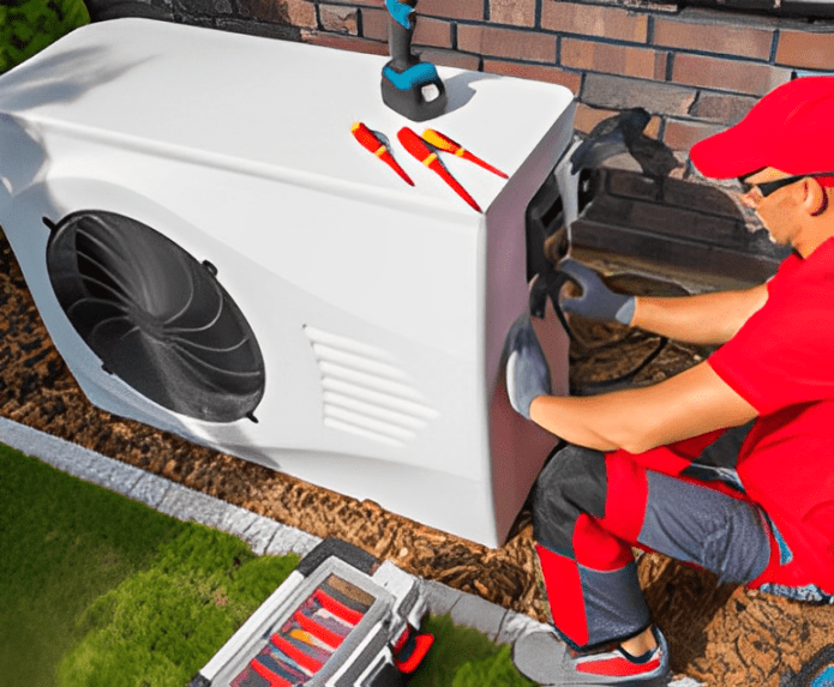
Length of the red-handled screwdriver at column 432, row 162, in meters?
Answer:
Roughly 0.200 meters.
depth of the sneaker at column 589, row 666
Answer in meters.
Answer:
The sneaker at column 589, row 666 sits about 2.507 meters away.
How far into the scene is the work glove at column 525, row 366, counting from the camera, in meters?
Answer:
Estimated at 2.378 meters.
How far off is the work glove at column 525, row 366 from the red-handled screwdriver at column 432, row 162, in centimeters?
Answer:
Around 40.3 centimeters.
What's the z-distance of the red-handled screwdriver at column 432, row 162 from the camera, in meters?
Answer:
Maybe 2.265 meters.
